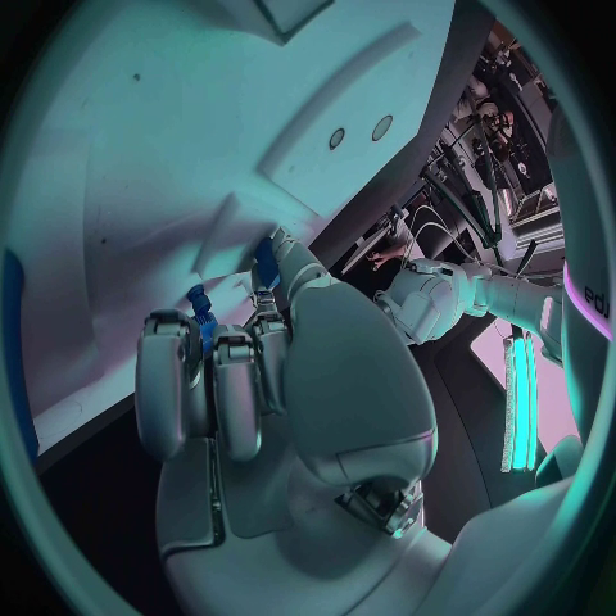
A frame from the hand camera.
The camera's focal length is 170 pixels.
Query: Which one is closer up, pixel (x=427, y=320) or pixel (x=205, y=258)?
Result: pixel (x=205, y=258)
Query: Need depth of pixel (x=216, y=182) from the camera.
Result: approximately 6.7 cm
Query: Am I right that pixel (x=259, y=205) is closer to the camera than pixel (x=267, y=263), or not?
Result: yes
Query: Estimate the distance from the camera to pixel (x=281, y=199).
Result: approximately 11.1 cm
